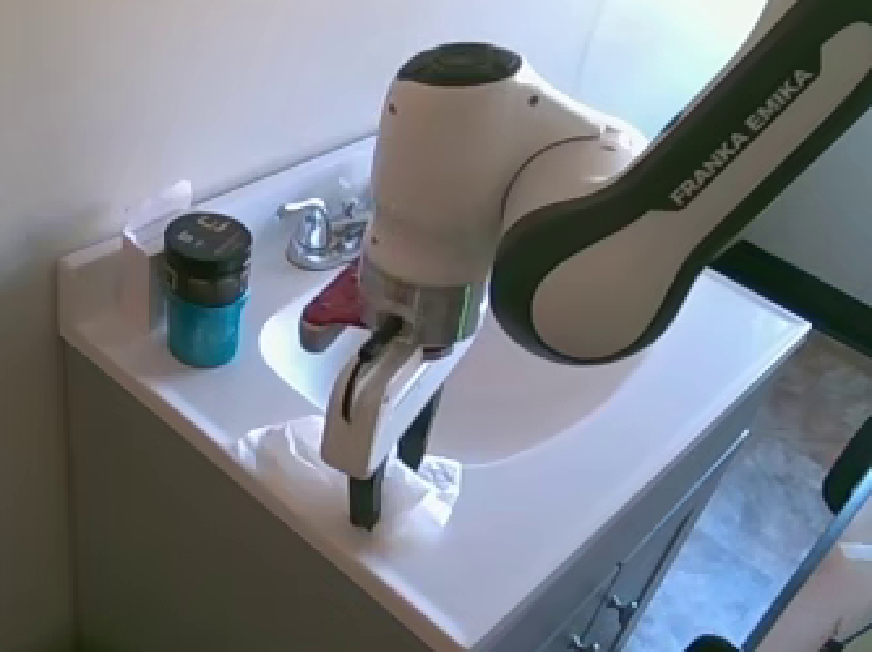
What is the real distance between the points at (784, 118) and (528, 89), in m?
0.147
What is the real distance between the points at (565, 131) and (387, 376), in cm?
17.8
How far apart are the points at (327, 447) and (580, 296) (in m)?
0.208
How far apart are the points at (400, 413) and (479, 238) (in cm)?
13.1
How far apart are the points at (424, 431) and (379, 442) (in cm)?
14.7
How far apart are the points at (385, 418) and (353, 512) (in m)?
0.129
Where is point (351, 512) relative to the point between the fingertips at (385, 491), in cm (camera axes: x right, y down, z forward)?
-2.8, 1.2, -4.0
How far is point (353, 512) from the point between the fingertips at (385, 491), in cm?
5.1
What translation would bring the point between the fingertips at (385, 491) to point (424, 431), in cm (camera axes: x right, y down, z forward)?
3.1, -4.7, 0.1
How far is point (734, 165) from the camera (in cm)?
49.2
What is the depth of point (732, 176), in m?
0.495
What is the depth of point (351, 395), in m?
0.628
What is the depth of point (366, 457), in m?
0.657
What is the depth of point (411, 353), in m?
0.664
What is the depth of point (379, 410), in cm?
64.1
